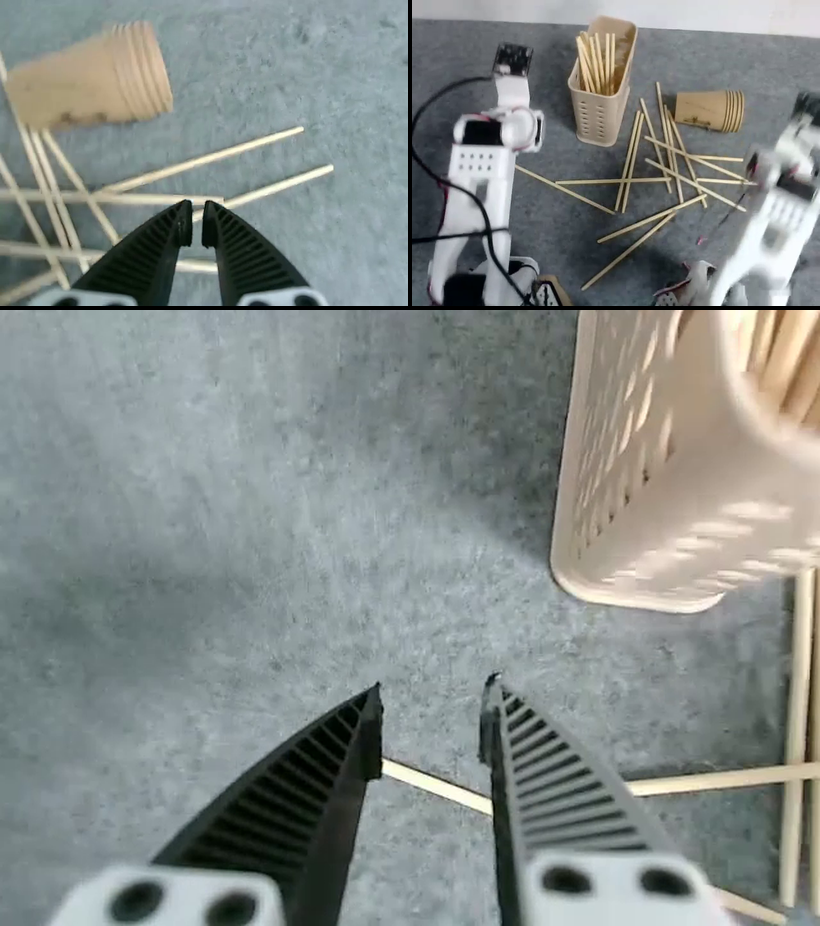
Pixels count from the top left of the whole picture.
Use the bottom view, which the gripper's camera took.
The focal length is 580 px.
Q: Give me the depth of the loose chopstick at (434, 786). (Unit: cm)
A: approximately 23.1 centimetres
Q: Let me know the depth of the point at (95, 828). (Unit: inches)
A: approximately 9.5 inches
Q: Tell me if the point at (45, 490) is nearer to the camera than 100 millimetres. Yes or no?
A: no
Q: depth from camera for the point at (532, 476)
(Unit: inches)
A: approximately 9.5 inches
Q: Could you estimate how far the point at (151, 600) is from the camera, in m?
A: approximately 0.251 metres
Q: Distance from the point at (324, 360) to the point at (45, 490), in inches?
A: approximately 5.5 inches
